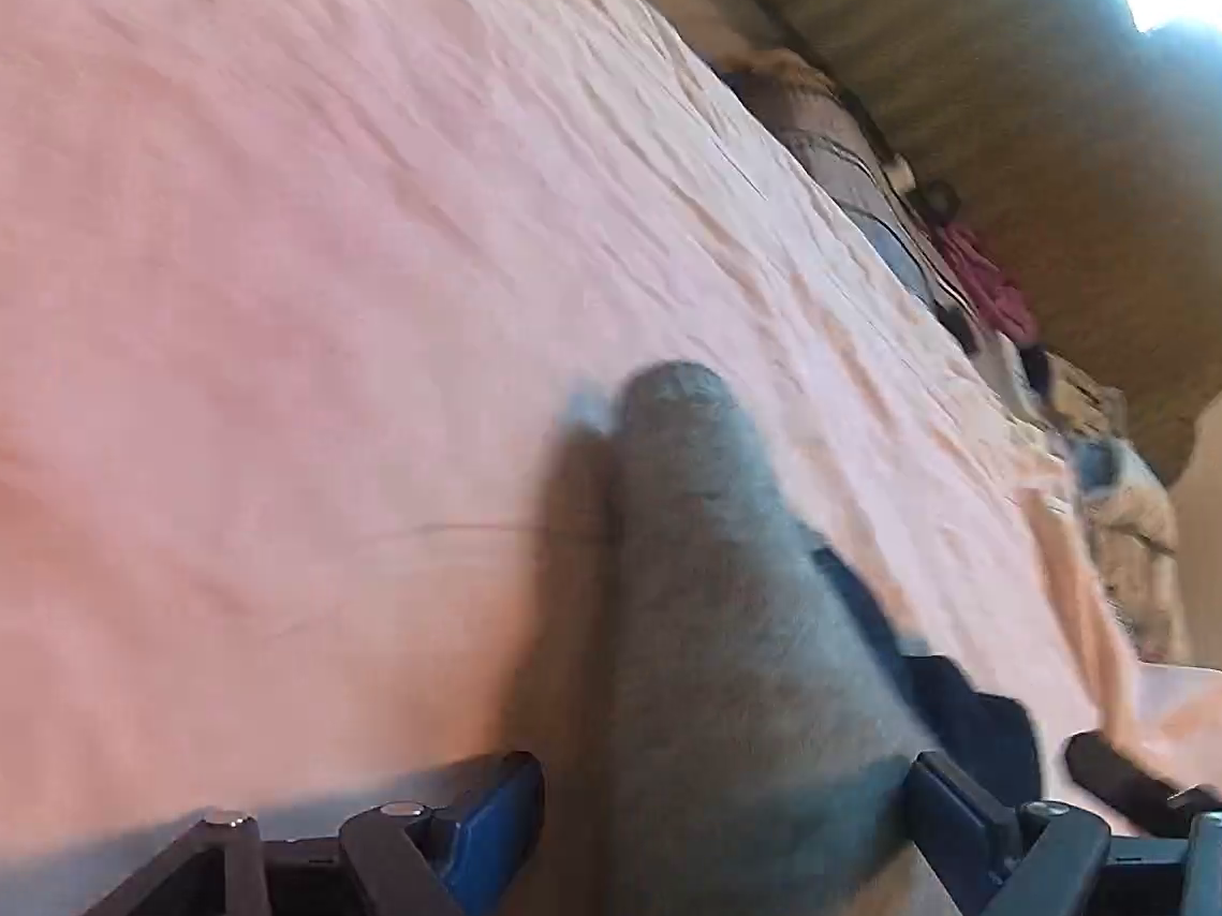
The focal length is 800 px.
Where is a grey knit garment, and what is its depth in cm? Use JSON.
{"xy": [765, 744], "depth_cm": 13.2}
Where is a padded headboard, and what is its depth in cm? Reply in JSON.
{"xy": [1116, 164], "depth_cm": 126.4}
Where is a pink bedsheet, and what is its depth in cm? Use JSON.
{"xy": [294, 197], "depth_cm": 14.8}
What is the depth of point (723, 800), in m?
0.127
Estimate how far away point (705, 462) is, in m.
0.181
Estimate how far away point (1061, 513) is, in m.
0.638
